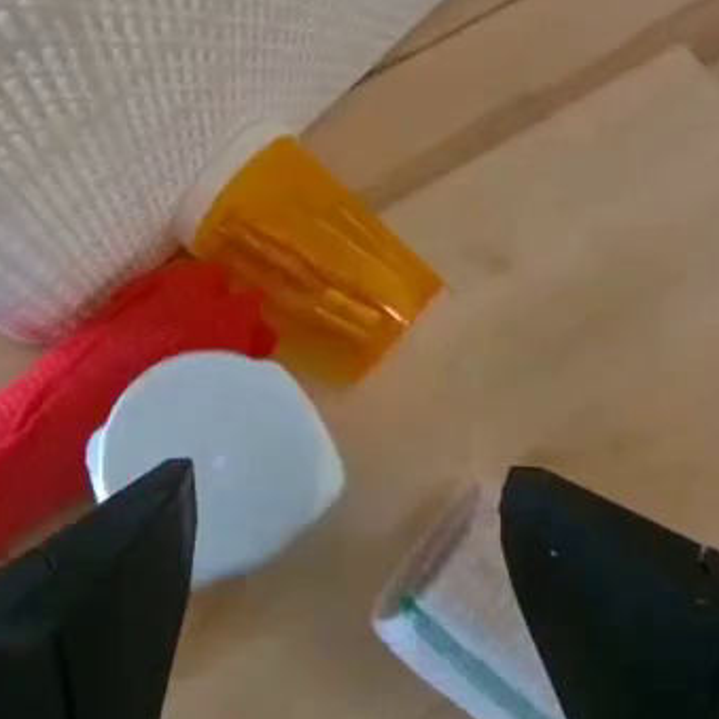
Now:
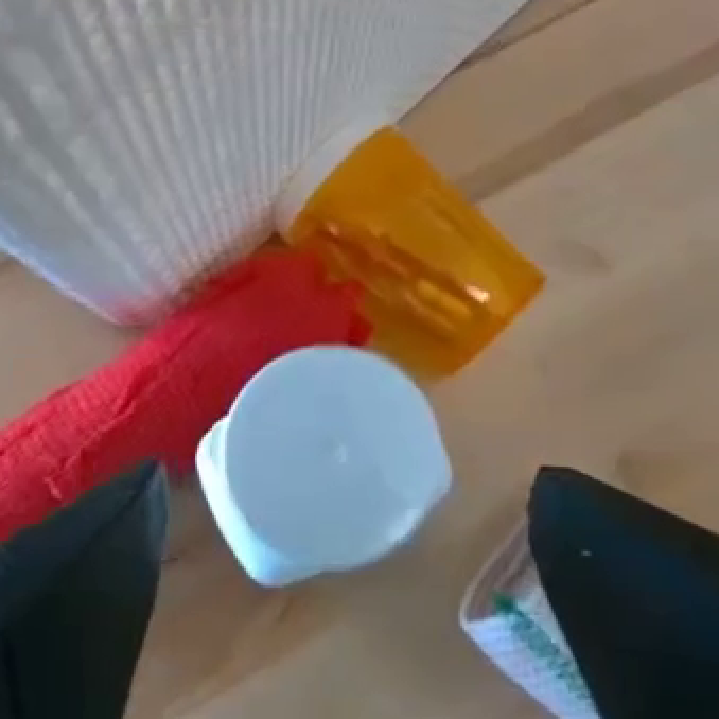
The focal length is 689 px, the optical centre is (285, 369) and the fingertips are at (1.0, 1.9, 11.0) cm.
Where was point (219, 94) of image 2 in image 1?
[86, 107]
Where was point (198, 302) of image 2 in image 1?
[99, 316]
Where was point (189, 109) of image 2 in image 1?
[53, 125]
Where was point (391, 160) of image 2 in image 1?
[289, 169]
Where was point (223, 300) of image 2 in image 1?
[124, 313]
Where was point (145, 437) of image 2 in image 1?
[45, 452]
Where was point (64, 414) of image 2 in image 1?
out of view
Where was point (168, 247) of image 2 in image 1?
[56, 262]
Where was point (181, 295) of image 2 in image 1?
[82, 310]
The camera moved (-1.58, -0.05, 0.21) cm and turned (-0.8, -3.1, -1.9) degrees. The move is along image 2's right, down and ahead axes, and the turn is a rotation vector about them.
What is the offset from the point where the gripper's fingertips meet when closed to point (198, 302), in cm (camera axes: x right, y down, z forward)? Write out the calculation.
Match in image 1: (99, 316)
Lens distortion: small
Corrected for the turn = (99, 316) rotated by (0.8, 3.1, 1.9) degrees = (140, 302)
Parallax in x = 140 - 198 = -58 px
Pixels from centre = 140 - 285 = -145 px
Depth = (focal length * move right - pixels from centre * move ahead) / parallax = (689 * (-1.58) - (-145) * 0.21) / (-58) = (-1088.62 - (-30.45)) / (-58) = -1058.17 / (-58) = 18.2 cm
Right of the camera = (x - centre x) * depth / focal length = (198 - 285) * 18.2 / 689 = -2.3 cm
Down from the camera = (y - centre y) * depth / focal length = (302 - 369) * 18.2 / 689 = -1.8 cm
From the fingertips = (right, down, depth) - fingertips = (-2.3, -1.8, 18.2) - (1.0, 1.9, 11.0) = (-3.3, -3.7, 7.2) cm
Is that point where the fingertips would close? no
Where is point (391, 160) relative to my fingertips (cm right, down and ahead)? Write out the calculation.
Match in image 1: (289, 169)
Lens distortion: small
Corrected for the turn = (289, 169) rotated by (0.8, 3.1, 1.9) degrees = (333, 159)
Parallax in x = 333 - 391 = -58 px
Pixels from centre = 333 - 285 = 48 px
Depth = (focal length * move right - pixels from centre * move ahead) / parallax = (689 * (-1.58) - 48 * 0.21) / (-58) = (-1088.62 - 10.08) / (-58) = -1098.7 / (-58) = 18.9 cm
Right of the camera = (x - centre x) * depth / focal length = (391 - 285) * 18.9 / 689 = 2.9 cm
Down from the camera = (y - centre y) * depth / focal length = (160 - 369) * 18.9 / 689 = -5.7 cm
From the fingertips = (right, down, depth) - fingertips = (2.9, -5.7, 18.9) - (1.0, 1.9, 11.0) = (1.9, -7.6, 7.9) cm
Is that point where the fingertips would close? no
